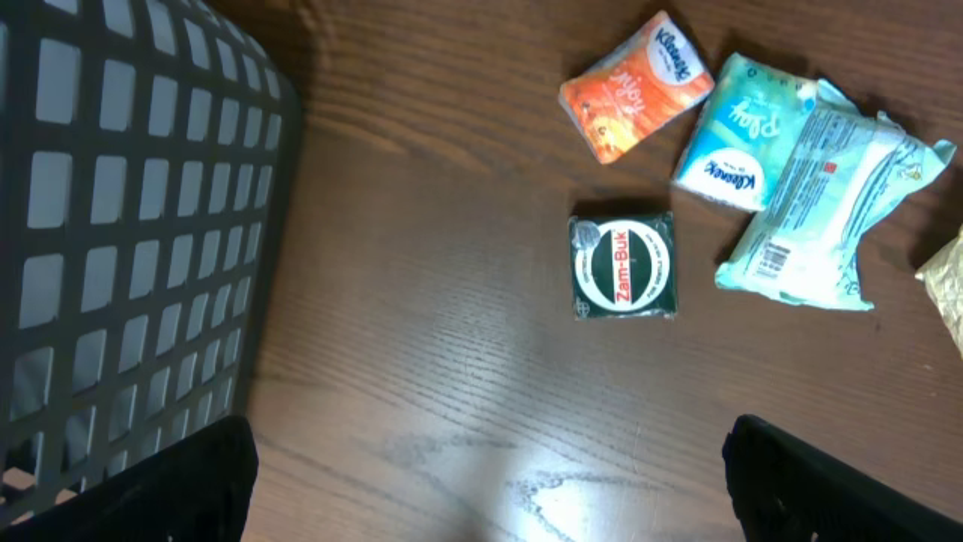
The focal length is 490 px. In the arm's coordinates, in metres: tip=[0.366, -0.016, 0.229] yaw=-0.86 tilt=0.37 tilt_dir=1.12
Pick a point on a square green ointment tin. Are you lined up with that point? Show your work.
Square green ointment tin: pixel (623, 247)
Spot straight below the gripper: (538, 279)
Error right in the picture ≈ 0.052 m
Error up in the picture ≈ 0.025 m
Picture right, in the arm's axes = (cos(yaw), sin(yaw)) = (cos(-0.86), sin(-0.86)) = (0.652, -0.758)
Picture up, in the arm's axes = (-sin(yaw), cos(yaw)) = (0.758, 0.652)
Move = error right · picture right + error up · picture up = 0.052 · (0.652, -0.758) + 0.025 · (0.758, 0.652) = (0.053, -0.023) m
New position = tip + move = (0.366, -0.016) + (0.053, -0.023) = (0.419, -0.039) m
Distance to move = √(0.053² + (-0.023)²) = 0.058 m
Lined up (within 0.02 m)? 0.058 ≥ 0.02, so no
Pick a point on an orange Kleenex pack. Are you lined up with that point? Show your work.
Orange Kleenex pack: pixel (650, 80)
Spot straight below the gripper: (538, 279)
Error right in the picture ≈ 0.061 m
Error up in the picture ≈ 0.118 m
Picture right, in the arm's axes = (cos(yaw), sin(yaw)) = (cos(-0.86), sin(-0.86)) = (0.652, -0.758)
Picture up, in the arm's axes = (-sin(yaw), cos(yaw)) = (0.758, 0.652)
Move = error right · picture right + error up · picture up = 0.061 · (0.652, -0.758) + 0.118 · (0.758, 0.652) = (0.129, 0.031) m
New position = tip + move = (0.366, -0.016) + (0.129, 0.031) = (0.495, 0.015) m
Distance to move = √(0.129² + 0.031²) = 0.133 m
Lined up (within 0.02 m)? 0.133 ≥ 0.02, so no
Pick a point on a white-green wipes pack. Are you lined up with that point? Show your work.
White-green wipes pack: pixel (861, 164)
Spot straight below the gripper: (538, 279)
Error right in the picture ≈ 0.169 m
Error up in the picture ≈ 0.072 m
Picture right, in the arm's axes = (cos(yaw), sin(yaw)) = (cos(-0.86), sin(-0.86)) = (0.652, -0.758)
Picture up, in the arm's axes = (-sin(yaw), cos(yaw)) = (0.758, 0.652)
Move = error right · picture right + error up · picture up = 0.169 · (0.652, -0.758) + 0.072 · (0.758, 0.652) = (0.165, -0.081) m
New position = tip + move = (0.366, -0.016) + (0.165, -0.081) = (0.531, -0.097) m
Distance to move = √(0.165² + (-0.081)²) = 0.184 m
Lined up (within 0.02 m)? 0.184 ≥ 0.02, so no
